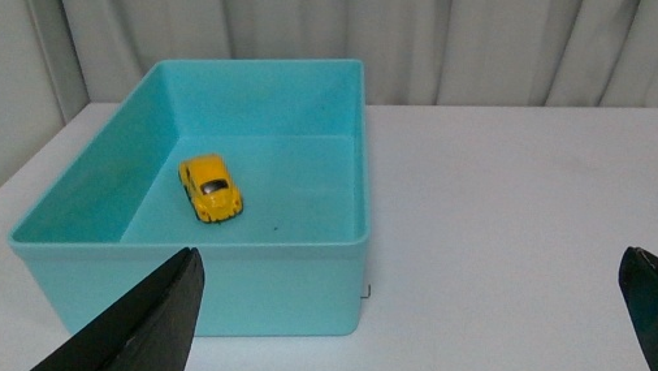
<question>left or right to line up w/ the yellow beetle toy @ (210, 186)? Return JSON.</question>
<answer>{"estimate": "left"}</answer>
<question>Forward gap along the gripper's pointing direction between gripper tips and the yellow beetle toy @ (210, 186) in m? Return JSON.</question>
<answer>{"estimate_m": 0.323}</answer>
